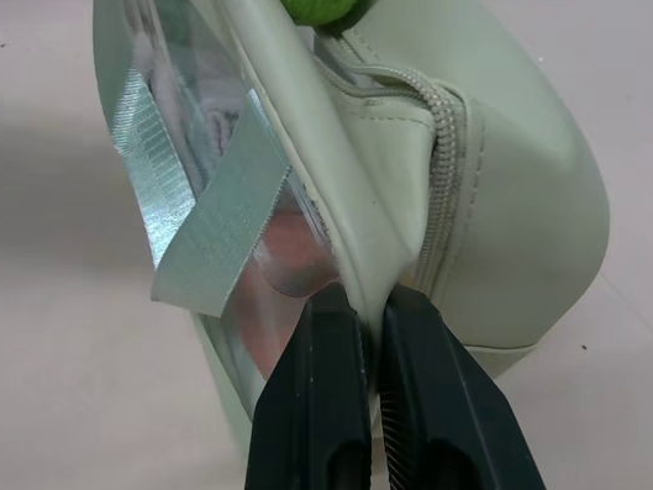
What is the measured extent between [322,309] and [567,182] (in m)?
0.063

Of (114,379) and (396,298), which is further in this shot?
(114,379)

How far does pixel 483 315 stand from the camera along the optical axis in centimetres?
12.4

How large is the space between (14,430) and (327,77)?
0.176 m

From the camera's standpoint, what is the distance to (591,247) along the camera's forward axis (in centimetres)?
11.5

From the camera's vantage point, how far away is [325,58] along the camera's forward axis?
0.376ft

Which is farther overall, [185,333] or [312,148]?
[185,333]

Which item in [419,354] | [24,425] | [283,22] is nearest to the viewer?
[419,354]

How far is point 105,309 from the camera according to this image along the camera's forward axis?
214mm

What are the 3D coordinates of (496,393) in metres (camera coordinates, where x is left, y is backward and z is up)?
(-0.023, -0.066, -0.020)

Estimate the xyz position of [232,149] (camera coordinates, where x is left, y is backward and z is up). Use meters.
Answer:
(0.021, -0.109, 0.021)

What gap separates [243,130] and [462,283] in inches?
2.38

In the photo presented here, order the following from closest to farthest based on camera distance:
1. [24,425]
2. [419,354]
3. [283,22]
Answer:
[419,354]
[283,22]
[24,425]

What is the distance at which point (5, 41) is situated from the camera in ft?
1.022

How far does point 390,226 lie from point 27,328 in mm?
186

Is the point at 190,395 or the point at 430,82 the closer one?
the point at 430,82

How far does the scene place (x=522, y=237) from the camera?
0.108 m

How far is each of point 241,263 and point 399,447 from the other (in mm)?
70

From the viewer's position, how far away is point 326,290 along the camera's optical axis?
3.38 inches

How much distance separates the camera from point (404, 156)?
0.303 feet

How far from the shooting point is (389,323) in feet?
0.253

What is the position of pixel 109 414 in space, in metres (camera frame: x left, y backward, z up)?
(0.085, -0.189, -0.067)
